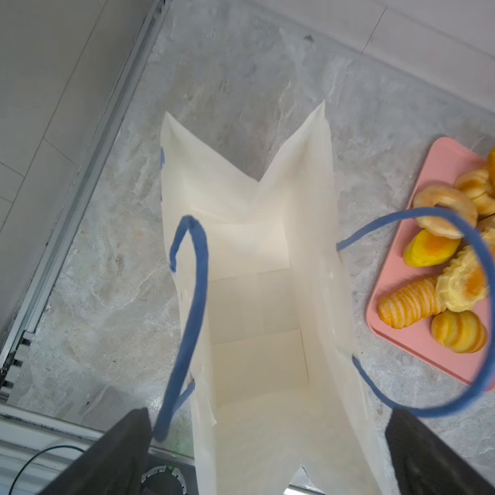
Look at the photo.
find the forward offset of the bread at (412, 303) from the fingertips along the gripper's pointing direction 31.0 cm
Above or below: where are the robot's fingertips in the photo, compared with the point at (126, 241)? below
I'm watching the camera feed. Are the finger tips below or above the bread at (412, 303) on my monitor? below
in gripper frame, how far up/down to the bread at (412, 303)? 18.3 cm down
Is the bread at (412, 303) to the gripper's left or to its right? right
